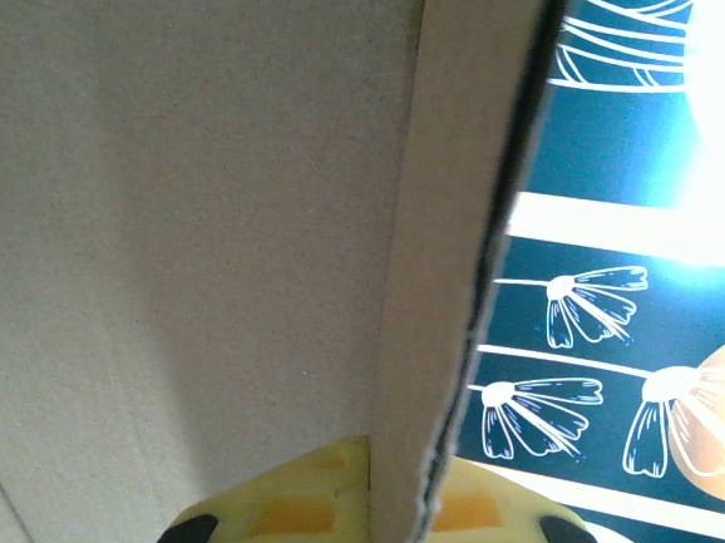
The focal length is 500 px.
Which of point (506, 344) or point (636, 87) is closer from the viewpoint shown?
point (636, 87)

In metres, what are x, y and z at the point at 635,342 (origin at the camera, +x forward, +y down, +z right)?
(0.486, 0.071, 0.269)

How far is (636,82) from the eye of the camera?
38.1 cm

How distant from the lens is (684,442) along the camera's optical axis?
0.531 m

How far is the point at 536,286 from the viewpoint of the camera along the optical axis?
47.9cm

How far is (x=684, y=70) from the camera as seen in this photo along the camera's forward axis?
1.218 feet

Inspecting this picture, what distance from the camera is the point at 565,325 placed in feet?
1.618

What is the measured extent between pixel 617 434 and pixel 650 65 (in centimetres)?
38.3

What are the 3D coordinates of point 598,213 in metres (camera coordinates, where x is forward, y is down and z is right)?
(0.434, -0.050, 0.207)

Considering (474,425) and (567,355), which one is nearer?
(567,355)

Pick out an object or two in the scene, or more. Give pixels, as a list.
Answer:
- upright cardboard panel (444, 292)

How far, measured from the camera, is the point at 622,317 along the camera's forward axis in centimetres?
47.7

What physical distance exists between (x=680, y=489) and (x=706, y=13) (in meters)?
0.499

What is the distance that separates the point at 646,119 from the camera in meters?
0.392

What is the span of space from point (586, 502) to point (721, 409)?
199mm

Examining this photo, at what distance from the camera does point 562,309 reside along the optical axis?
0.486 metres

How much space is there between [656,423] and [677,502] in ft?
0.428
